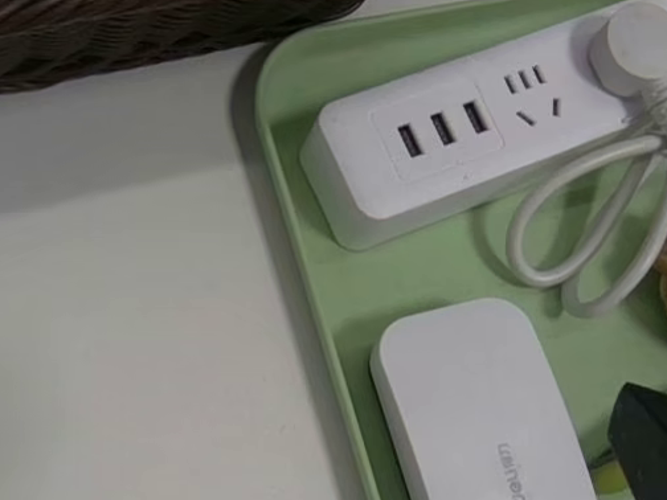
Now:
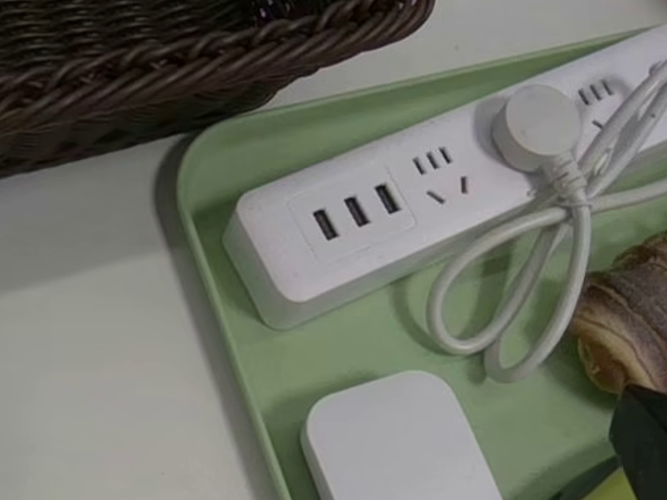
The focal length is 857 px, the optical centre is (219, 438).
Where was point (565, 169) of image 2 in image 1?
[665, 95]
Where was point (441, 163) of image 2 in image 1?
[533, 83]
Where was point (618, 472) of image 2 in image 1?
out of view
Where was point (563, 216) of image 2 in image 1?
[657, 145]
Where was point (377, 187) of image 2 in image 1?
[466, 104]
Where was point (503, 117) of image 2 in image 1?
[604, 36]
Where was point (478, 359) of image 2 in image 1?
[556, 292]
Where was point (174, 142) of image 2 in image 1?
[253, 50]
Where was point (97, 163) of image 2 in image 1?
[173, 68]
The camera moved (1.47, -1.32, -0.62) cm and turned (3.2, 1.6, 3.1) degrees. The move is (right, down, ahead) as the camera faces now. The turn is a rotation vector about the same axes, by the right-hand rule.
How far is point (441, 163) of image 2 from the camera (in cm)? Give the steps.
Match in image 1: (533, 83)
Lens distortion: small
Corrected for the turn = (533, 83) rotated by (-3.2, -1.6, -3.1) degrees = (482, 126)
Shift in x = 482 - 441 = 41 px
Pixels from centre = 482 - 219 = 263 px
Depth = (focal length * move right - pixels from centre * move ahead) / shift = (857 * 1.47 - 263 * (-0.62)) / 41 = (1259.79 - (-163.06)) / 41 = 1422.85 / 41 = 34.7 cm
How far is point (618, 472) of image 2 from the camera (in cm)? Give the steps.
Match in image 1: out of view, so can't triangulate
Depth by eye ~ 32.3 cm
